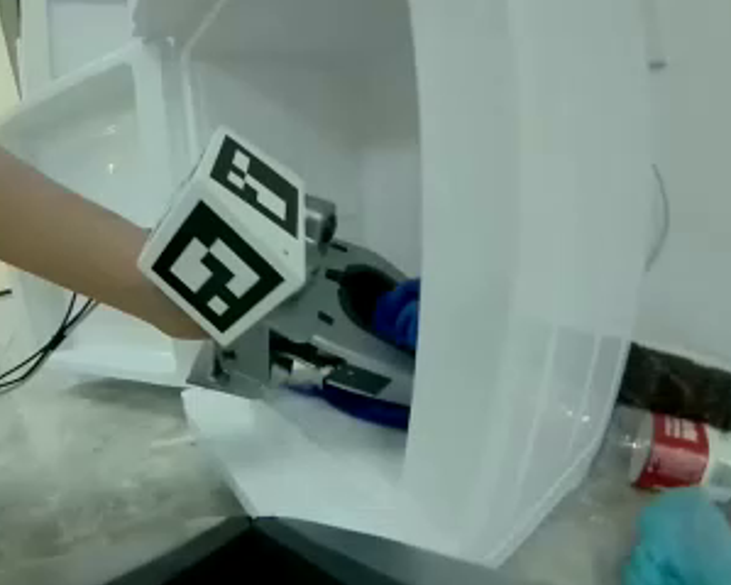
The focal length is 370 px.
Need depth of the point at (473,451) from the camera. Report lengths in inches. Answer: 5.4 in
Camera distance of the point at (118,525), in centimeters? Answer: 21.0 cm
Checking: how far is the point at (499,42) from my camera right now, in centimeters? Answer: 11.3 cm
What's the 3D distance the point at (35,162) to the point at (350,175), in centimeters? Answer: 38.5 cm
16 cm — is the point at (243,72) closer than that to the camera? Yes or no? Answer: No
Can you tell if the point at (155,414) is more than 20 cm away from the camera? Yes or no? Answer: Yes
